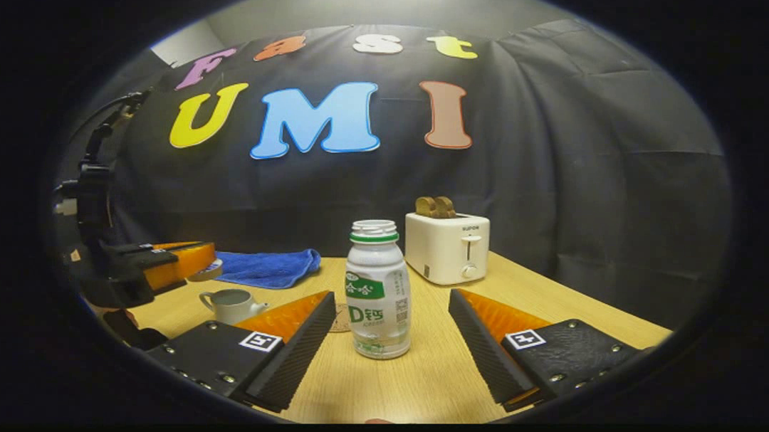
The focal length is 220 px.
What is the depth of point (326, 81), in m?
0.473
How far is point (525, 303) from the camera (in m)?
0.288
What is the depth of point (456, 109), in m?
0.510
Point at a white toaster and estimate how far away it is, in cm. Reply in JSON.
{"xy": [448, 243], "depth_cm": 37.8}
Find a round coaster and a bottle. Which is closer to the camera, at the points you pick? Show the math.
Round coaster: pixel (339, 324), depth ≈ 27.1 cm
Bottle: pixel (378, 290), depth ≈ 18.1 cm
Depths: 18.1 < 27.1
Closer to the camera: bottle
